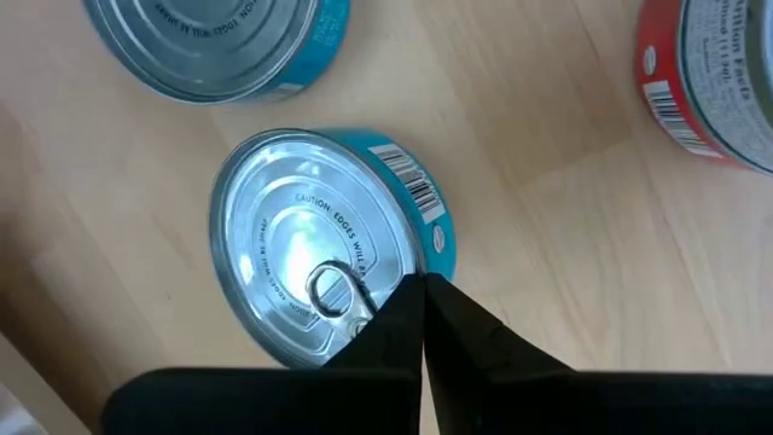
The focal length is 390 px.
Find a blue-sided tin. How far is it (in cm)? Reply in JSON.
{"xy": [213, 50], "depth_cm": 12.8}
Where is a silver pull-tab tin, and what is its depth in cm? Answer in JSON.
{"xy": [347, 320], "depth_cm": 11.9}
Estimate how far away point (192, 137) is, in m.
0.170
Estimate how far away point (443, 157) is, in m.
0.149
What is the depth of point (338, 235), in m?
0.113
